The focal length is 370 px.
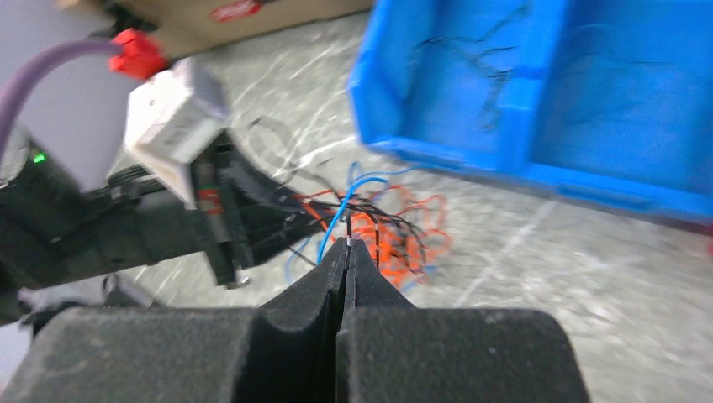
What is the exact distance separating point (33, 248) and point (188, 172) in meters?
0.094

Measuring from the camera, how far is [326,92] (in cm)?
48.9

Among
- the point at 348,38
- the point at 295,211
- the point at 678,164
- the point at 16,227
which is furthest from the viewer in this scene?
the point at 348,38

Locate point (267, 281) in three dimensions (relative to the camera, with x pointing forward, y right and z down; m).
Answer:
(0.458, -0.120, 0.103)

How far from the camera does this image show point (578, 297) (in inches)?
12.89

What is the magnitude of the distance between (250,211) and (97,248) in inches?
3.70

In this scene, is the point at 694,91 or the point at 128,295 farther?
the point at 128,295

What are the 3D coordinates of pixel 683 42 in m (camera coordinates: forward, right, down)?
(0.338, 0.299, -0.147)

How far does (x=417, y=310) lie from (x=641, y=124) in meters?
0.404

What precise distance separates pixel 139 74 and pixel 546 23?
284mm

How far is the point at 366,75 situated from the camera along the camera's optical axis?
0.343m

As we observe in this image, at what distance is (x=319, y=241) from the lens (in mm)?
442

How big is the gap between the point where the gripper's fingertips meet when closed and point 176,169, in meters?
0.112

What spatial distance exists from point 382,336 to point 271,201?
0.770ft

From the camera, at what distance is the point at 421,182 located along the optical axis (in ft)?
1.345

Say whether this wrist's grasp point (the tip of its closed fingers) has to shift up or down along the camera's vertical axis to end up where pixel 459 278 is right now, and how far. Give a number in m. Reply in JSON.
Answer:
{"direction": "down", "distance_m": 0.061}

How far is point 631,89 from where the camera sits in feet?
1.136

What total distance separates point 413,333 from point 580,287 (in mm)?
360

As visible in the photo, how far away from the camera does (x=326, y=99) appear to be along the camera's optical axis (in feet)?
1.596

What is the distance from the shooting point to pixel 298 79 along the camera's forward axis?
514 millimetres

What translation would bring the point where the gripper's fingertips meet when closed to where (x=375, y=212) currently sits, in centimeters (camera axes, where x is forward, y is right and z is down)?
(24.4, 1.9, -0.5)

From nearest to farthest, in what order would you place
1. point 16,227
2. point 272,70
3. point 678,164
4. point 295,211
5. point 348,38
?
point 16,227, point 295,211, point 678,164, point 348,38, point 272,70

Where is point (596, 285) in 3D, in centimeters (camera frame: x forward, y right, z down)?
(32.4, 20.9, 7.7)

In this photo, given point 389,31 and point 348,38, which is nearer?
point 389,31

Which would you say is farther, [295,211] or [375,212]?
[375,212]

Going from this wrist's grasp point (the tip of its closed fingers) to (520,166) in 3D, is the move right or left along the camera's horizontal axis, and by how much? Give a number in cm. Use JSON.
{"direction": "right", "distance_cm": 14.0}

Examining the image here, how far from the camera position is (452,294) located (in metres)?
0.370
